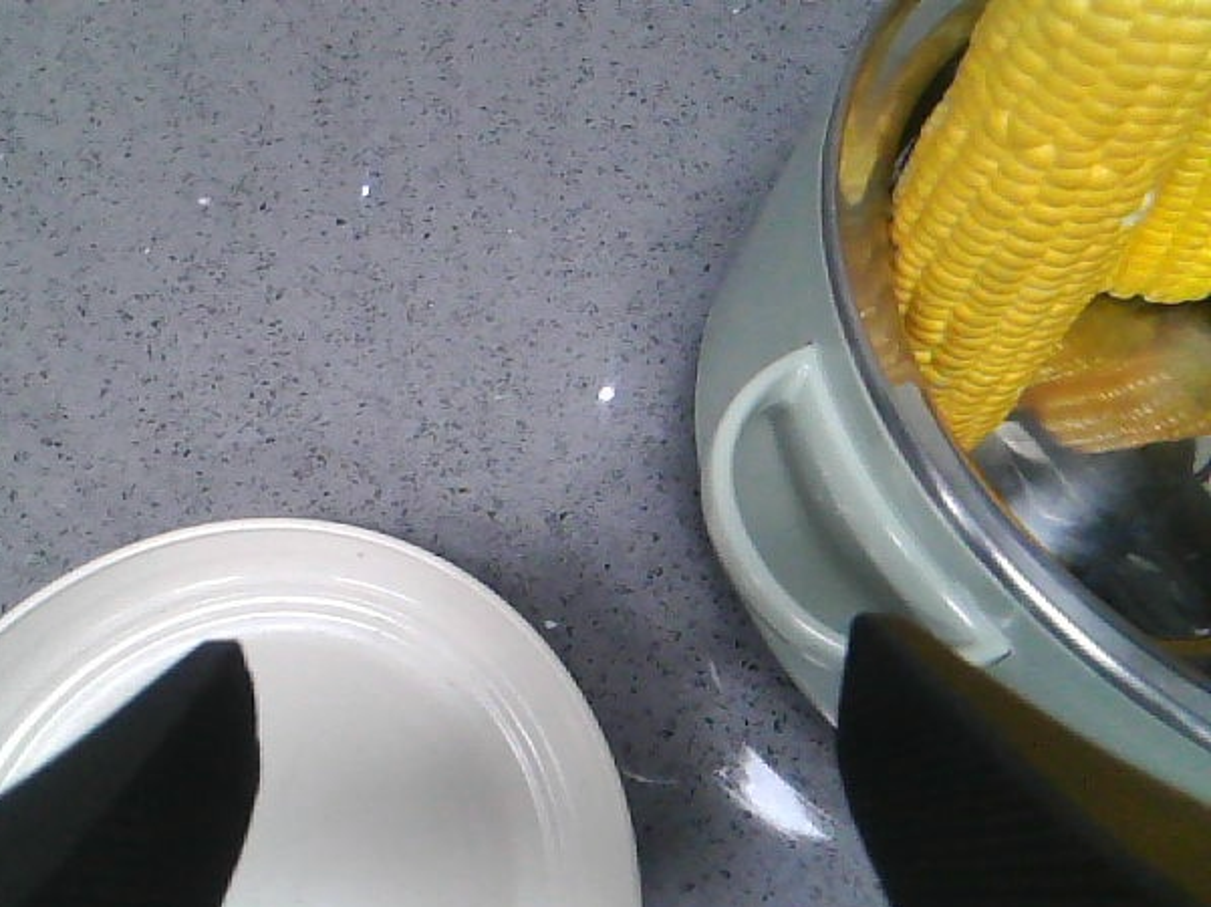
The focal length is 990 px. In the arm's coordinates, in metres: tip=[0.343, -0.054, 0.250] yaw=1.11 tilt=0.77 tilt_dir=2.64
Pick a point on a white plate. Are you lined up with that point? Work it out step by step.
White plate: pixel (442, 817)
Going straight down, the gripper lands at: (496, 781)
Gap right in the picture ≈ -0.014 m
Gap up in the picture ≈ -0.009 m
Picture right, in the arm's axes = (cos(yaw), sin(yaw)) = (cos(1.11), sin(1.11)) = (0.445, 0.896)
Picture up, in the arm's axes = (-sin(yaw), cos(yaw)) = (-0.896, 0.445)
Move = gap right · picture right + gap up · picture up = -0.014 · (0.445, 0.896) + (-0.009) · (-0.896, 0.445) = (0.002, -0.017) m
Target = tip + move = (0.343, -0.054) + (0.002, -0.017) = (0.345, -0.071) m
Length of the move = √(0.002² + (-0.017)²) = 0.017 m
Lined up (within 0.02 m)? 0.017 < 0.02, so yes
